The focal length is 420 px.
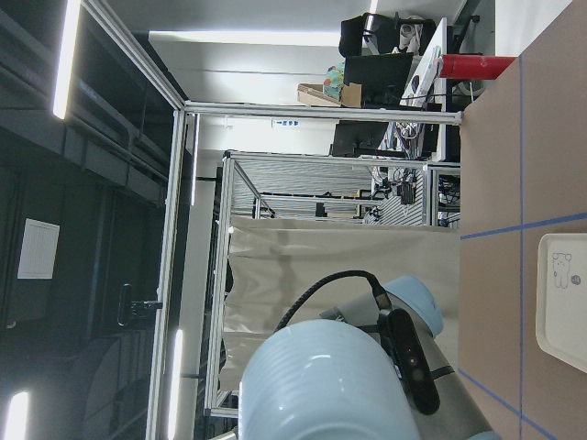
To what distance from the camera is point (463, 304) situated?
49.43 inches

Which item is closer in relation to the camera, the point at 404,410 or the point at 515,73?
the point at 404,410

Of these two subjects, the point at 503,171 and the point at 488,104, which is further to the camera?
the point at 488,104

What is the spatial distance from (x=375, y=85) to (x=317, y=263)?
0.975 metres

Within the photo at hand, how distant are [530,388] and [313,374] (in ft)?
2.698

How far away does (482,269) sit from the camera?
44.39 inches

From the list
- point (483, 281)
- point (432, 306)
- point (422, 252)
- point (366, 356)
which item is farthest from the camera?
point (422, 252)

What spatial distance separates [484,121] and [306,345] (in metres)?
1.108

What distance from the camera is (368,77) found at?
2126 millimetres

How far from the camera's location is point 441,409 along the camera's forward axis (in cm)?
33.9

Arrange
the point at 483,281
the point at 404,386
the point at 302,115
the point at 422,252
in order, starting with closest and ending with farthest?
the point at 404,386, the point at 483,281, the point at 302,115, the point at 422,252

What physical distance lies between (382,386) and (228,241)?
1766mm

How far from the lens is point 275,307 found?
6.203 ft

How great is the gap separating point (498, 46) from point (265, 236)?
116.2cm

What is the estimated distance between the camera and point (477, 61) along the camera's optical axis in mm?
1177

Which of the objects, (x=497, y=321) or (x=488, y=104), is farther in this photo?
(x=488, y=104)

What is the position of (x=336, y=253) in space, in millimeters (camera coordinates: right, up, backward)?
(186, -156, -1894)

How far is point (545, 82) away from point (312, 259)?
48.05 inches

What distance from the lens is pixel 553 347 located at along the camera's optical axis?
2.531ft

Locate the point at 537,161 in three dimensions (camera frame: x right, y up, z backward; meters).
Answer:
(0.500, 0.117, -0.874)

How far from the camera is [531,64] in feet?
3.009

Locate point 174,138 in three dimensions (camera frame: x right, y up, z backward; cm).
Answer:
(-38.3, 25.5, -135.7)

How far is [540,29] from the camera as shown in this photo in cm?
107.9
